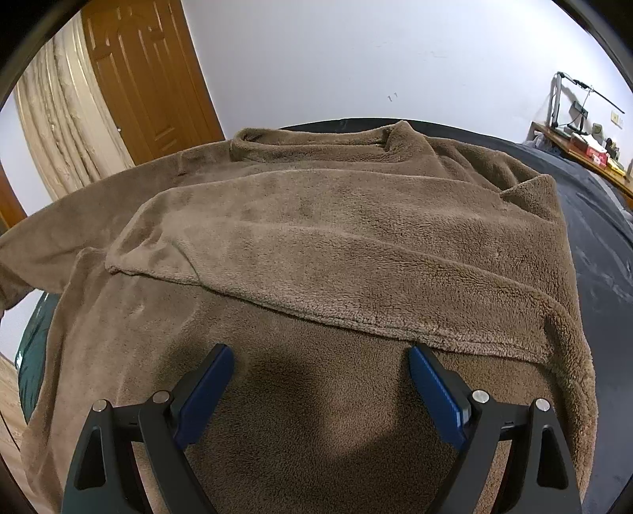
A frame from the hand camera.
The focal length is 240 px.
The distance between the lens and the surface at (228, 92) is 118 cm.
The vector from the surface at (407, 100) to the surface at (136, 150) has a length of 147 cm.
From the viewpoint, the surface at (434, 129) is farther than the surface at (332, 383) by approximately 20 cm.
From the lens, the surface at (499, 327) is about 10 cm away.
Looking through the camera, the surface at (136, 150) is about 86 cm away.
The surface at (297, 91) appears at a camera distance of 114 cm.
